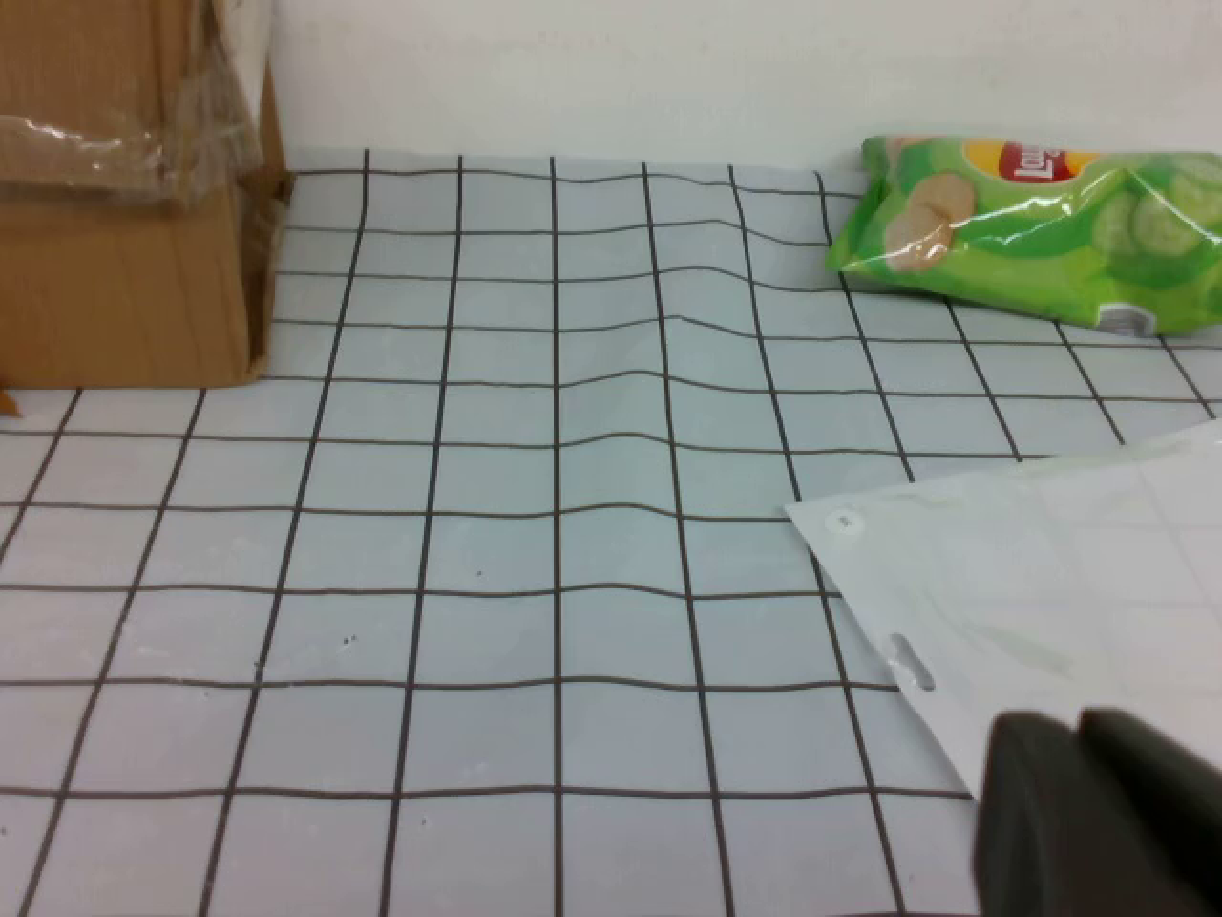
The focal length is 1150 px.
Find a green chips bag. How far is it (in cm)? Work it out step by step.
Pixel: (1093, 239)
Endpoints: (1022, 312), (1033, 146)
Size in pixels = sqrt((1033 - 1022)**2 + (312 - 146)**2) = 166 px
Physical size ~ 7.3 cm
Depth = focal length * physical size / size in pixels = 1150 * 7.3 / 166 = 50.6 cm
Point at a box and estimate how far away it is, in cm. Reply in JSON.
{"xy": [149, 295], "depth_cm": 39.6}
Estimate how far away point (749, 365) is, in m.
0.475
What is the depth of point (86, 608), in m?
0.351
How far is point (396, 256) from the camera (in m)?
0.498
